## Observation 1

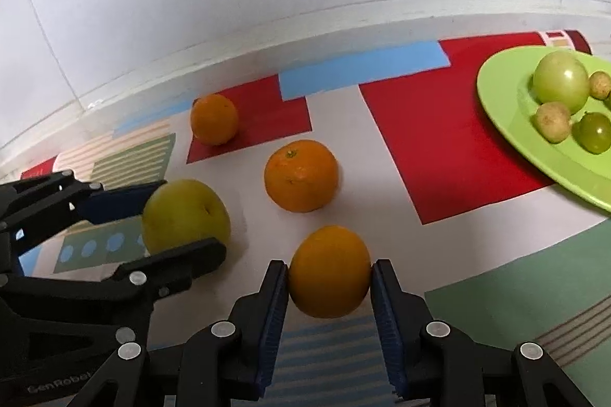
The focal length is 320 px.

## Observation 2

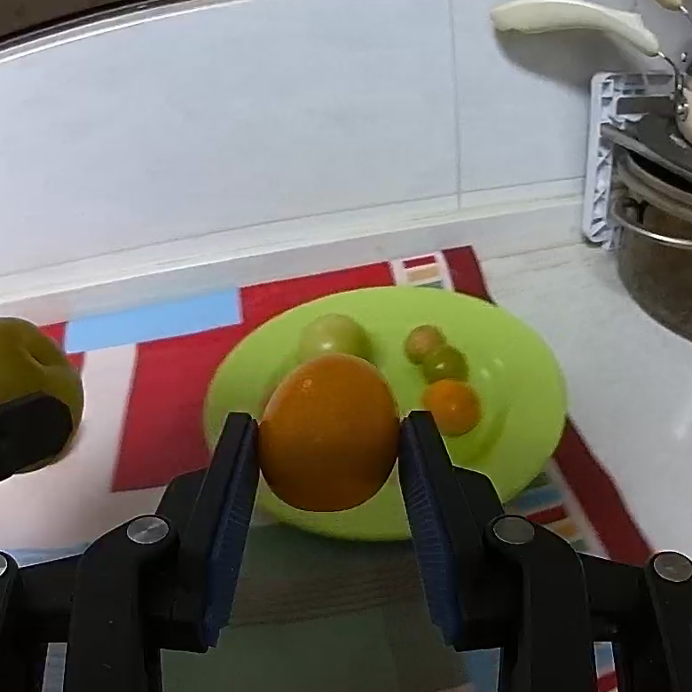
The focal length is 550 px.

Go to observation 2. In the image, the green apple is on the left.
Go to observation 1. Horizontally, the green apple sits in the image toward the left.
